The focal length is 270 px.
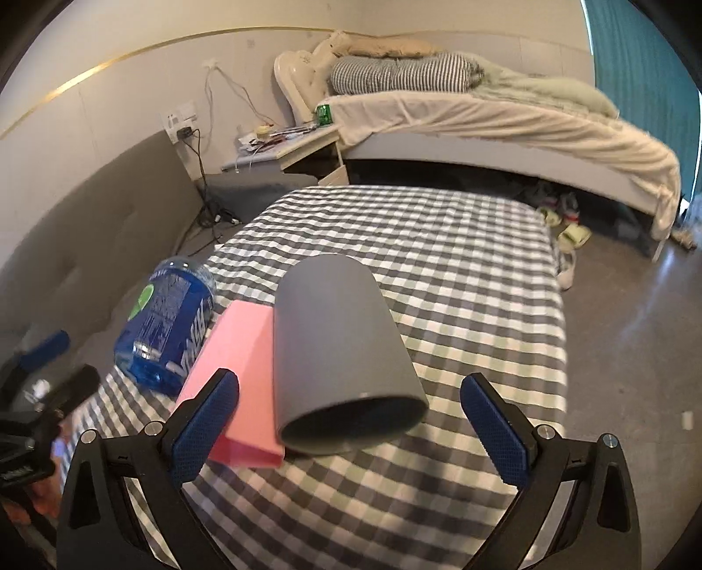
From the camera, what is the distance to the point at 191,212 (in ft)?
2.844

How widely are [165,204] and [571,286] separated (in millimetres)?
1535

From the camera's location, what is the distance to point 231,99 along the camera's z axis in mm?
968

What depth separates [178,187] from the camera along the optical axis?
0.804 meters

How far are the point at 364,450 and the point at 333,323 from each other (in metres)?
0.078

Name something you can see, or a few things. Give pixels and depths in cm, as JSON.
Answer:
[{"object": "grey-white checked tablecloth", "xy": [461, 281], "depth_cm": 21.4}, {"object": "faceted pink plastic cup", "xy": [239, 364], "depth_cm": 13.6}, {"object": "smooth grey round cup", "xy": [338, 351], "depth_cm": 10.8}]

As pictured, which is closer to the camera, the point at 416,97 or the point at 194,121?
the point at 194,121

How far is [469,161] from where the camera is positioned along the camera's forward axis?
1045 millimetres

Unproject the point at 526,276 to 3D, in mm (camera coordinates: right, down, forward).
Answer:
(155, -17, 203)

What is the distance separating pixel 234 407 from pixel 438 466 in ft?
0.359

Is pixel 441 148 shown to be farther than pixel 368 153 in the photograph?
No

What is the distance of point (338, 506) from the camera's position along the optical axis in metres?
0.113

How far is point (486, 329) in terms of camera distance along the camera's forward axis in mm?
176

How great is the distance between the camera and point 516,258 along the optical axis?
8.70 inches

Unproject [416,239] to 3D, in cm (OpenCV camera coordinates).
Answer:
(6.7, -5.7, 26.7)

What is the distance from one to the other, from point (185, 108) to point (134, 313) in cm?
116.0

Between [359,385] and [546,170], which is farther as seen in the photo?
[546,170]

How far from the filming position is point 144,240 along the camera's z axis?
0.731 meters
